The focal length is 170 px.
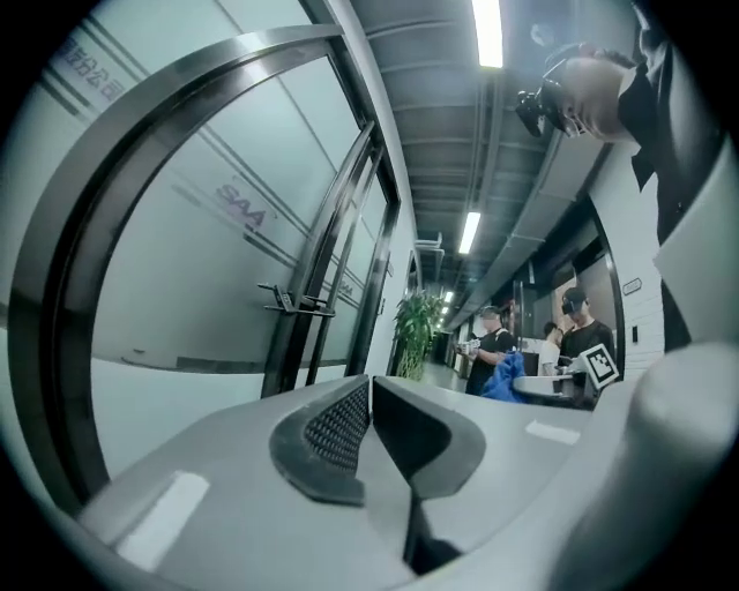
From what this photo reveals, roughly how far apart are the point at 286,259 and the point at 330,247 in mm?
307

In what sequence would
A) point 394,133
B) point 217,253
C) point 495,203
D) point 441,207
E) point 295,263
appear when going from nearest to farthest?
1. point 217,253
2. point 295,263
3. point 394,133
4. point 495,203
5. point 441,207

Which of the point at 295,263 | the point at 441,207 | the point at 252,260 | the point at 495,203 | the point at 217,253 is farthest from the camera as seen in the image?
the point at 441,207

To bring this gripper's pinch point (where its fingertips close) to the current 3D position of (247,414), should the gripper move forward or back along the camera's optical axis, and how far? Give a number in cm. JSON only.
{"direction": "back", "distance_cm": 5.5}

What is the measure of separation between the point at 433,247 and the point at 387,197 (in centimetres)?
177.2

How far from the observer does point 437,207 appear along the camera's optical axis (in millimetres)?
2712

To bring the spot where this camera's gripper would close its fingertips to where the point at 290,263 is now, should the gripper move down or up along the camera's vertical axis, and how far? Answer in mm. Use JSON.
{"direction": "up", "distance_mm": 184}

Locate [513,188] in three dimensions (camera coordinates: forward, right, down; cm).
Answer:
(183.9, 208.6, -151.6)

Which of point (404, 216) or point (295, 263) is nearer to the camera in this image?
point (295, 263)

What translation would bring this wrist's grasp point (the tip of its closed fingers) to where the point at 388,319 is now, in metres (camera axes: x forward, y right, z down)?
(2.019, 0.246, 0.261)

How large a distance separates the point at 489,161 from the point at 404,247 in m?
1.62

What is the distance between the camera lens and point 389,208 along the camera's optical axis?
1.80m

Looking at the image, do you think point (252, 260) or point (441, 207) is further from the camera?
point (441, 207)

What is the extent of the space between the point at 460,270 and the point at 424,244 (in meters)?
1.69

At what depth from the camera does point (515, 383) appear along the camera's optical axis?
20.3cm

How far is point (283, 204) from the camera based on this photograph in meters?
0.62

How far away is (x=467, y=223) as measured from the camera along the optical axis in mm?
2501

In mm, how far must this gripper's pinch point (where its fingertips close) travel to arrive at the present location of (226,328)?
603

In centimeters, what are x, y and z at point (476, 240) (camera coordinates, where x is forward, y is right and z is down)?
(309.0, 217.5, -107.3)

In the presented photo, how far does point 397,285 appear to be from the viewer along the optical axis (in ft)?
7.54

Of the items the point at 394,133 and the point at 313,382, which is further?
the point at 394,133

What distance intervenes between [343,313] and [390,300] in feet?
3.33

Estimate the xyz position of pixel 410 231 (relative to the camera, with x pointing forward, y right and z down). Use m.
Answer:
(2.750, 0.704, -1.040)

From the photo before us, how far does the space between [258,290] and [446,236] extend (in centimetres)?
358.8

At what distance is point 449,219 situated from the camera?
2876 mm

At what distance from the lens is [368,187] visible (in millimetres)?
1094

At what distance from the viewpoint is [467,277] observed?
14.367ft
